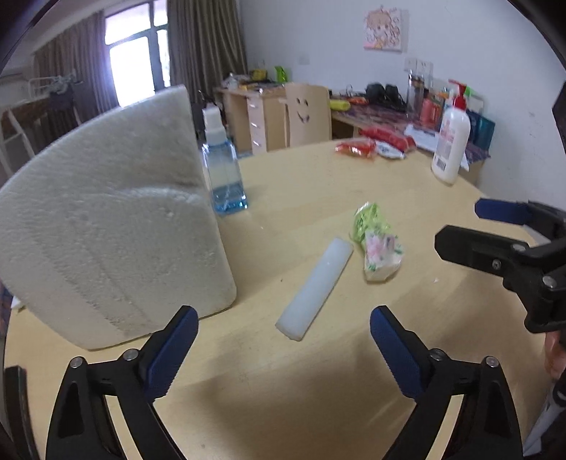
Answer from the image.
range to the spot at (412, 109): 77.2 cm
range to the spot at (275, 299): 17.6 cm
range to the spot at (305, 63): 154.4 cm
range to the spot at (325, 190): 29.9 cm
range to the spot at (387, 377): 11.9 cm
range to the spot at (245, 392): 11.9 cm
